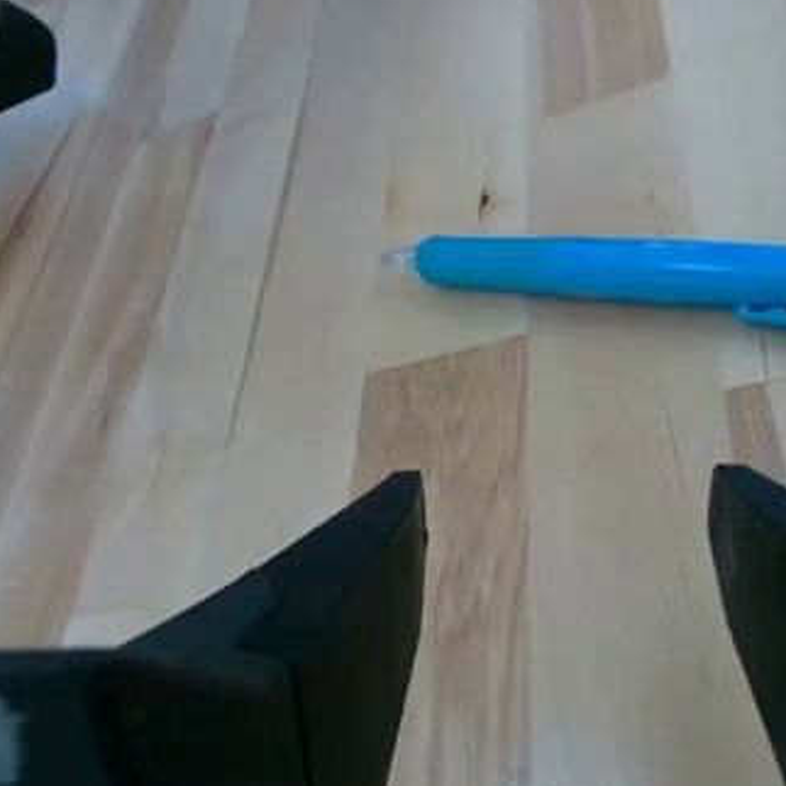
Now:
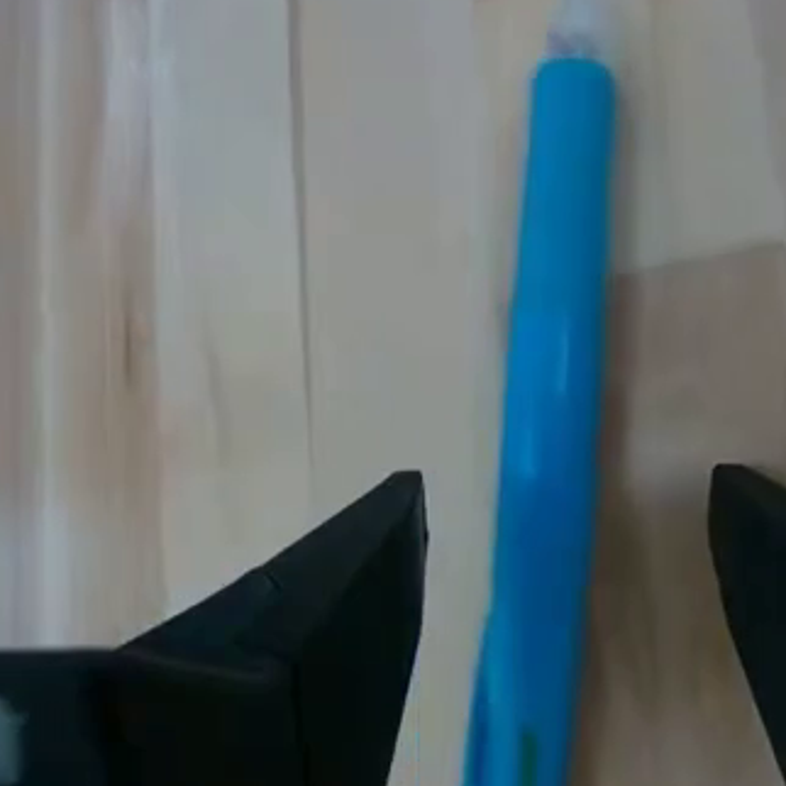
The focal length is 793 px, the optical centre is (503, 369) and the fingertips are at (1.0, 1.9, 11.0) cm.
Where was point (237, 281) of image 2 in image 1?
[198, 376]
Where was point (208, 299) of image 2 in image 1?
[174, 388]
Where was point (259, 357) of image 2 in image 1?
[200, 418]
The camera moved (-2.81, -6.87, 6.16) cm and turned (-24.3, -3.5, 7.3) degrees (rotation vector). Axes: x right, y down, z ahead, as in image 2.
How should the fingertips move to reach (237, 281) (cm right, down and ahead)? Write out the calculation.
In image 1: (198, 376)
Lens distortion: small
Without the rotation = (198, 376) rotated by (24.3, 3.5, -7.3) degrees = (212, 64)
Disparity in y = 64 - 281 = -217 px
Pixels from centre = 64 - 369 = -305 px
Depth = (focal length * move down - pixels from centre * move ahead) / disparity = (793 * (-6.87) - (-305) * 6.16) / (-217) = (-5447.91 - (-1878.8)) / (-217) = -3569.11 / (-217) = 16.4 cm
Right of the camera = (x - centre x) * depth / focal length = (237 - 503) * 16.4 / 793 = -5.5 cm
Down from the camera = (y - centre y) * depth / focal length = (281 - 369) * 16.4 / 793 = -1.8 cm
From the fingertips = (right, down, depth) - fingertips = (-5.5, -1.8, 16.4) - (1.0, 1.9, 11.0) = (-6.5, -3.7, 5.4) cm
Would closing now pinch that exact spot? no
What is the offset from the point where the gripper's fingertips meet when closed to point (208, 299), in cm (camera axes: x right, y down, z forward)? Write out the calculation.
In image 1: (174, 388)
Lens distortion: small
Without the rotation = (174, 388) rotated by (24.3, 3.5, -7.3) degrees = (192, 81)
Disparity in y = 81 - 299 = -218 px
Pixels from centre = 81 - 369 = -288 px
Depth = (focal length * move down - pixels from centre * move ahead) / disparity = (793 * (-6.87) - (-288) * 6.16) / (-218) = (-5447.91 - (-1774.08)) / (-218) = -3673.83 / (-218) = 16.9 cm
Right of the camera = (x - centre x) * depth / focal length = (208 - 503) * 16.9 / 793 = -6.3 cm
Down from the camera = (y - centre y) * depth / focal length = (299 - 369) * 16.9 / 793 = -1.5 cm
From the fingertips = (right, down, depth) - fingertips = (-6.3, -1.5, 16.9) - (1.0, 1.9, 11.0) = (-7.3, -3.4, 5.9) cm
Would closing now pinch that exact spot? no
